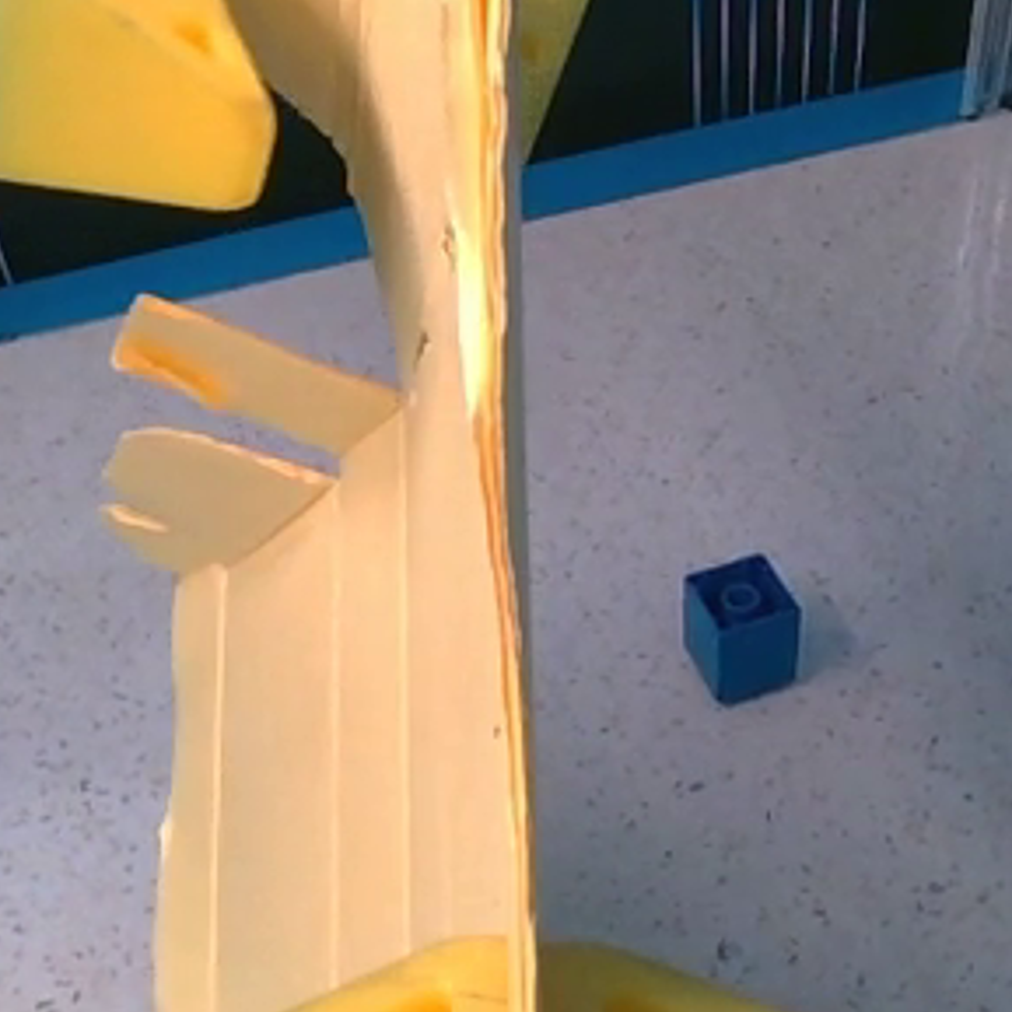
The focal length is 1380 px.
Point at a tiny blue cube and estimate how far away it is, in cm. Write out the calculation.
Pixel: (744, 625)
Endpoints: (722, 564), (764, 690)
Size in the image = √((764 − 722)² + (690 − 564)²) = 133 px
Actual size ≈ 4.8 cm
Depth = focal length × actual size / size in the image = 1380 × 4.8 / 133 = 49.8 cm
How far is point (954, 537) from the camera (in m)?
0.56
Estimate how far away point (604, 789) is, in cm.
48.3
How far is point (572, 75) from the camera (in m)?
0.82
